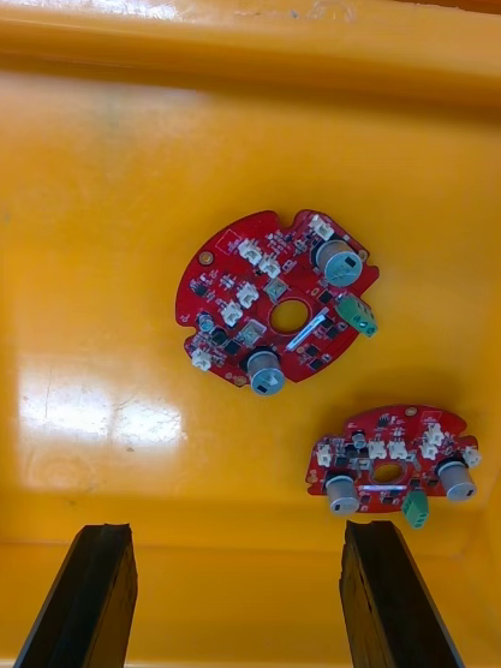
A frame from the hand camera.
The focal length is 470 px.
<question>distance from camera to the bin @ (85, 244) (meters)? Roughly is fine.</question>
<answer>0.21 meters</answer>
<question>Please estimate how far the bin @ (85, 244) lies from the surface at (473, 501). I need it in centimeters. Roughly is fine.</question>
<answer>27 centimeters</answer>
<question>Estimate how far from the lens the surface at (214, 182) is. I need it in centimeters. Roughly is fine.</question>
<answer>20 centimeters</answer>
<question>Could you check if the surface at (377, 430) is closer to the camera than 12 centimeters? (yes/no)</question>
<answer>no</answer>
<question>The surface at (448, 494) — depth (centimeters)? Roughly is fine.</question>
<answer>26 centimeters</answer>
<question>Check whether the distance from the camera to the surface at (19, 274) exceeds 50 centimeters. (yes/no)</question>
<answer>no</answer>
